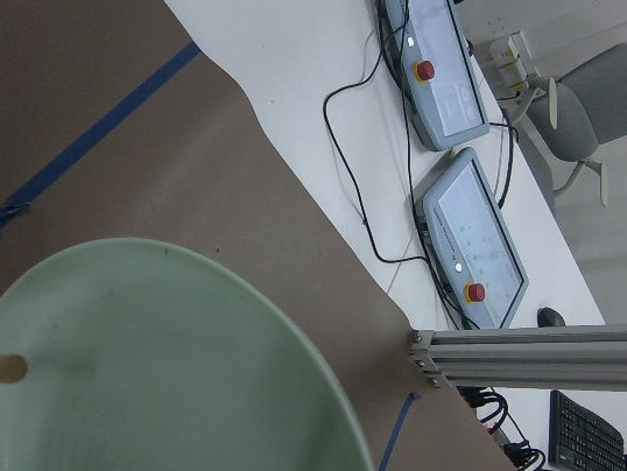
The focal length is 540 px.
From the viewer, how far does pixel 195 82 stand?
1.428ft

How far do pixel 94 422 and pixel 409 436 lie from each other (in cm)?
41.8

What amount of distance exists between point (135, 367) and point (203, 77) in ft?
0.97

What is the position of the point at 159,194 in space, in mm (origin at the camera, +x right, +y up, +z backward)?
(-111, 30, -396)

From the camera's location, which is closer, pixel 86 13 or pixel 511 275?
pixel 86 13

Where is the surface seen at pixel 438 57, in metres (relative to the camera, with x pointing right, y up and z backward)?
(0.209, 0.297, -0.903)

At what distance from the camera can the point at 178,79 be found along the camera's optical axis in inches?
16.69

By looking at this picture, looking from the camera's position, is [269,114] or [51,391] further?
[269,114]

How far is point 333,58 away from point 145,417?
0.63 metres

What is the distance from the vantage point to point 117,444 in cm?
20.6

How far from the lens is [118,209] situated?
371 mm

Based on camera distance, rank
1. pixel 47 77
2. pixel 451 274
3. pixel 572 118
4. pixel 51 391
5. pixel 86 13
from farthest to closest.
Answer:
1. pixel 572 118
2. pixel 451 274
3. pixel 86 13
4. pixel 47 77
5. pixel 51 391

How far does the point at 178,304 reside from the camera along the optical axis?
19.6cm

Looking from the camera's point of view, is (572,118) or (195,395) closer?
(195,395)

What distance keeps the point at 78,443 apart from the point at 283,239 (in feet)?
0.93

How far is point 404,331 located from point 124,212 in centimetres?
32.7

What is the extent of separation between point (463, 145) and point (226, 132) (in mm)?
634

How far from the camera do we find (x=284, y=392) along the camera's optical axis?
0.18m

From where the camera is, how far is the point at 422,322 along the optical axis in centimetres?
79.4

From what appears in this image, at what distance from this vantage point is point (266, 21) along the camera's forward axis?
26.00 inches

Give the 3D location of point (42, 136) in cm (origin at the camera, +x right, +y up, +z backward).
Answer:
(-16.9, 6.1, -34.4)

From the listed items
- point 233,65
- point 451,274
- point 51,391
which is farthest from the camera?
point 451,274

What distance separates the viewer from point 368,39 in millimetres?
816
